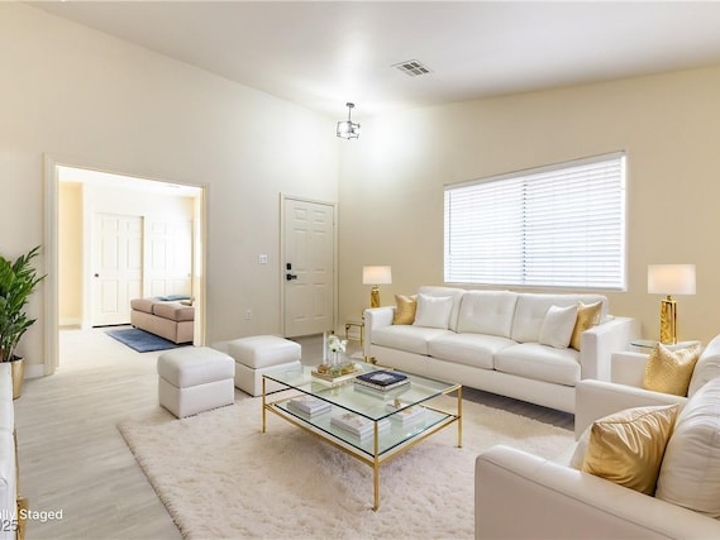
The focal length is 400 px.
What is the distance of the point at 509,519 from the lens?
3.88 ft

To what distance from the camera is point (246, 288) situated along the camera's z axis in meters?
5.20

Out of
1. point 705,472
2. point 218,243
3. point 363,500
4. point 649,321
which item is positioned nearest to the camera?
point 705,472

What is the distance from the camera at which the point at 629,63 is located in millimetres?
3376

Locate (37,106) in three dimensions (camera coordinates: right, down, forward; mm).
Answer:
(-3023, -1528, 3647)

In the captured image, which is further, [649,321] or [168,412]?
[649,321]

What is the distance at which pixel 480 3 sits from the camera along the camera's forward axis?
9.50 feet

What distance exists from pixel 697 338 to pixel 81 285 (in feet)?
27.7

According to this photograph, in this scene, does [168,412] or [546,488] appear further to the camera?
[168,412]

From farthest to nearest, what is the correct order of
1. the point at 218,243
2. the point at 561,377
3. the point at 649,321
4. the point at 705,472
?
the point at 218,243, the point at 649,321, the point at 561,377, the point at 705,472

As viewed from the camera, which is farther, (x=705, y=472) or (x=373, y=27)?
(x=373, y=27)

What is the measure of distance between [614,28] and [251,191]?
4.09m

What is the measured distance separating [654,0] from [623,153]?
1411mm

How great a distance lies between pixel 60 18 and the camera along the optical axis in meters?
3.73

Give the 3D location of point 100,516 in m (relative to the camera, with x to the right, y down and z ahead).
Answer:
(-1.18, 1.12, 1.77)

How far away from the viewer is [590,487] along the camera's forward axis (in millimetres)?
1072

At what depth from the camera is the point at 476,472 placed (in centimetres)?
127

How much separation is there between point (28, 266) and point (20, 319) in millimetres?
561

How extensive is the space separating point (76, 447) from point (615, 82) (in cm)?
516

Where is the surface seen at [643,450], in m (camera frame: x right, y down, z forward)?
(0.77, 0.49, 1.09)

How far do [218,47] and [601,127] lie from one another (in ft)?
12.7

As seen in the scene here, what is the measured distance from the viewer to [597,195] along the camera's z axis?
3.90 m

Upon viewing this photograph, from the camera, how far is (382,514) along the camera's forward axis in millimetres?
1805
